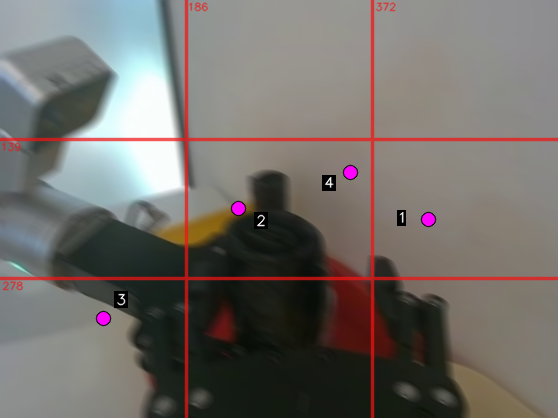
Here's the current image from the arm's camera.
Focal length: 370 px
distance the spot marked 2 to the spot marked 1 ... 0.313m
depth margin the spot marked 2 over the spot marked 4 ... 0.159m
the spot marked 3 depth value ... 0.497m
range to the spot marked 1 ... 0.334m
